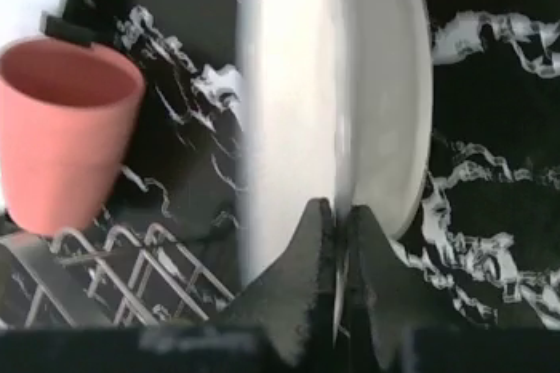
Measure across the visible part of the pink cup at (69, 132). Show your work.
Actual span ≈ 10.9 cm
Edges: (69, 44), (69, 226)
Span in pixels = 226 - 44 = 182 px
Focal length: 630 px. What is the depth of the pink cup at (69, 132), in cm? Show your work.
Depth = focal length × actual span / span in pixels = 630 × 10.9 / 182 = 37.7 cm
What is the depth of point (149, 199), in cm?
39.5
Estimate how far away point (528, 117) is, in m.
0.252
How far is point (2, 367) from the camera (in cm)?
3.3
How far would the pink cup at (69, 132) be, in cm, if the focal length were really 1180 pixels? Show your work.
Depth = focal length × actual span / span in pixels = 1180 × 10.9 / 182 = 70.7 cm
